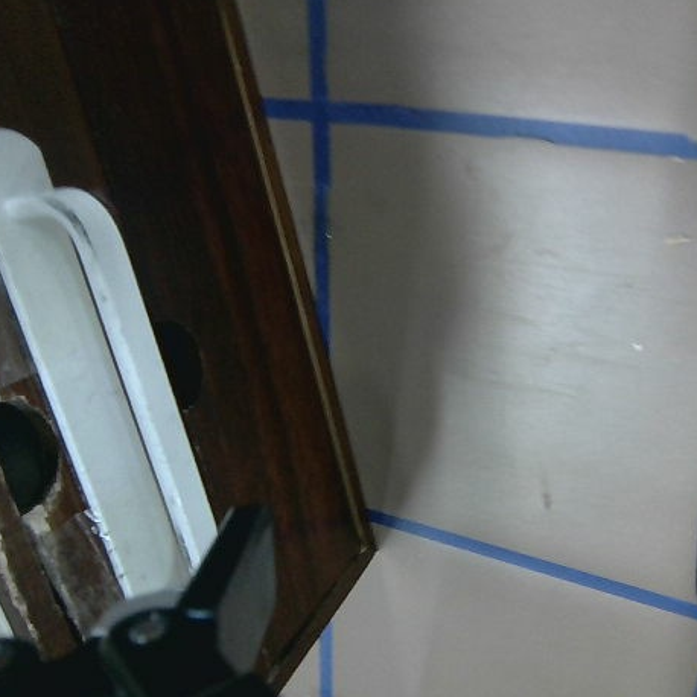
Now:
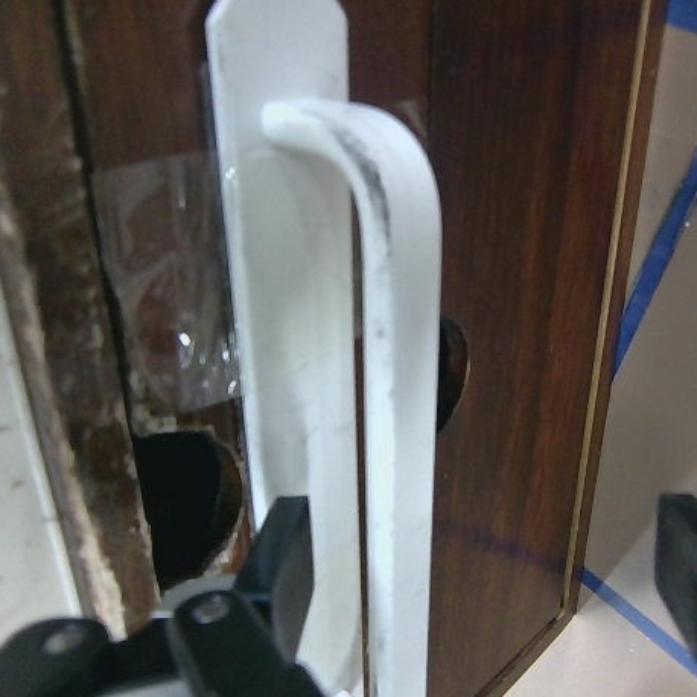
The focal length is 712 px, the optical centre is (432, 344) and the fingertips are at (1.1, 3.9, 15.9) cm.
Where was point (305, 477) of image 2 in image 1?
[97, 425]
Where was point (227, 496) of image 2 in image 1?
[47, 445]
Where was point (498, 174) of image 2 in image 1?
[176, 226]
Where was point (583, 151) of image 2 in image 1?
[237, 204]
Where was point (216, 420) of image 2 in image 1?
[25, 392]
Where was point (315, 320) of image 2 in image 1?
[73, 322]
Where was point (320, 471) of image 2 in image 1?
[107, 421]
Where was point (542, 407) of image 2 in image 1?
[275, 382]
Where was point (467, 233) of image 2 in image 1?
[167, 266]
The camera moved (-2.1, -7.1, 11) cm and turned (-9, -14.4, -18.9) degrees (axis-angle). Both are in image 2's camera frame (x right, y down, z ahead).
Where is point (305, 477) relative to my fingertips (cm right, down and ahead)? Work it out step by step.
Same point in image 1: (97, 425)
Lens distortion: small
Without the rotation = (97, 425) rotated by (9, 14.4, 18.9) degrees = (303, 236)
Parallax in y = 236 - 477 = -241 px
Pixels from centre = 236 - 344 = -108 px
Depth = (focal length × move down - pixels from centre × move ahead) / parallax = (712 × (-7.1) - (-108) × 11) / (-241) = (-5055.2 - (-1188)) / (-241) = -3867.2 / (-241) = 16.0 cm
Right of the camera = (x - centre x) × depth / focal length = (305 - 432) × 16.0 / 712 = -2.9 cm
Down from the camera = (y - centre y) × depth / focal length = (477 - 344) × 16.0 / 712 = 3.0 cm
Offset = (right, down, depth) - fingertips = (-2.9, 3.0, 16.0) - (1.1, 3.9, 15.9) = (-4.0, -0.9, 0.1) cm
Is that point where the fingertips would close? maybe
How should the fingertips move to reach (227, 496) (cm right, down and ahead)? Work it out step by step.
Same point in image 1: (47, 445)
Lens distortion: small
Without the rotation = (47, 445) rotated by (9, 14.4, 18.9) degrees = (258, 239)
Parallax in y = 239 - 496 = -257 px
Pixels from centre = 239 - 344 = -105 px
Depth = (focal length × move down - pixels from centre × move ahead) / parallax = (712 × (-7.1) - (-105) × 11) / (-257) = (-5055.2 - (-1155)) / (-257) = -3900.2 / (-257) = 15.2 cm
Right of the camera = (x - centre x) × depth / focal length = (227 - 432) × 15.2 / 712 = -4.4 cm
Down from the camera = (y - centre y) × depth / focal length = (496 - 344) × 15.2 / 712 = 3.2 cm
Offset = (right, down, depth) - fingertips = (-4.4, 3.2, 15.2) - (1.1, 3.9, 15.9) = (-5.5, -0.7, -0.7) cm
Is that point where the fingertips would close? no
